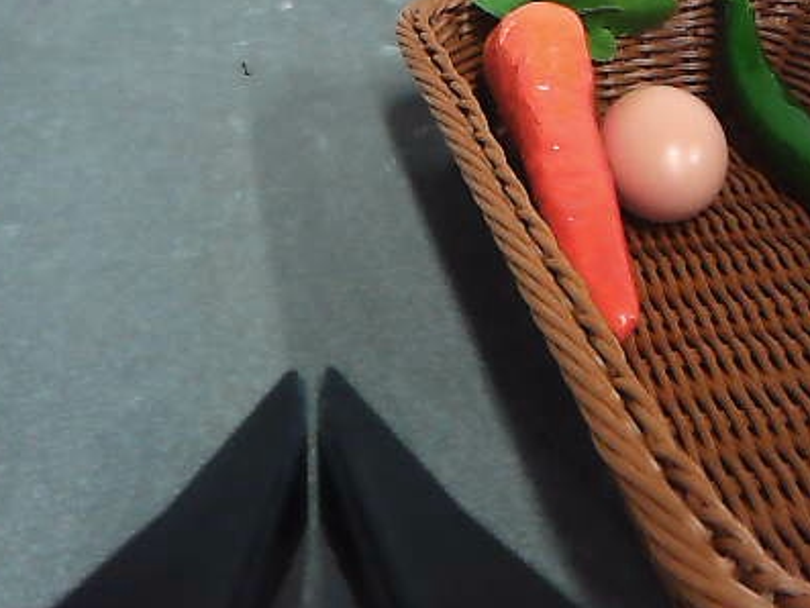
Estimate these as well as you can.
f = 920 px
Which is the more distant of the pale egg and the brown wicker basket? the pale egg
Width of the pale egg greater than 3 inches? no
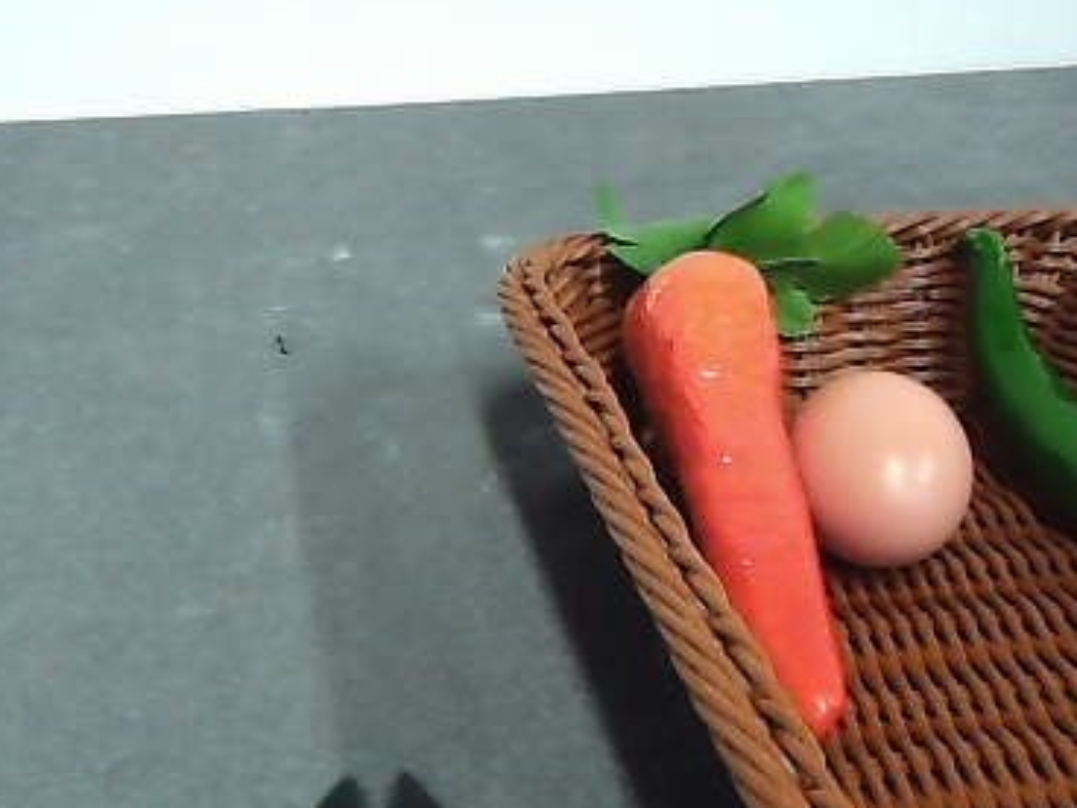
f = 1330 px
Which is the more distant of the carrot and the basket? the carrot
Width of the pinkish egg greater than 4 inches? no
